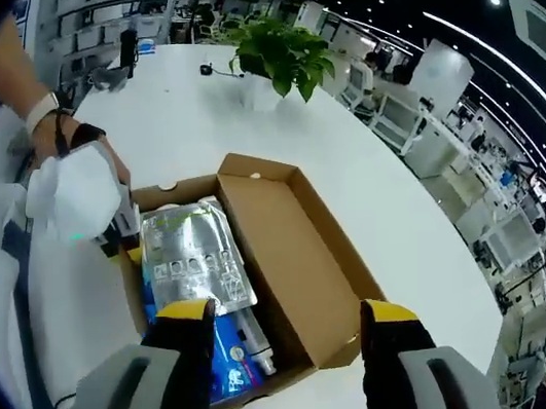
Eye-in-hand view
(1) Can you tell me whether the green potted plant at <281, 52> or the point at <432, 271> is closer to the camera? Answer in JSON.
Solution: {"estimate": "point at <432, 271>"}
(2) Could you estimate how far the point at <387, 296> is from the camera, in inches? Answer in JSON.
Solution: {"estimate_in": 14.2}
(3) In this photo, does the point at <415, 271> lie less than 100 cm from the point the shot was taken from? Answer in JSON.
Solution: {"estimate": true}
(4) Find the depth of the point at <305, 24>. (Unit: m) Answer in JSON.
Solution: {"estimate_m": 4.650}
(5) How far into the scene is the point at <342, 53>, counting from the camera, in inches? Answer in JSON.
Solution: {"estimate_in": 190.6}
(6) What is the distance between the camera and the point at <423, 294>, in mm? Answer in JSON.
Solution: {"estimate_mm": 381}
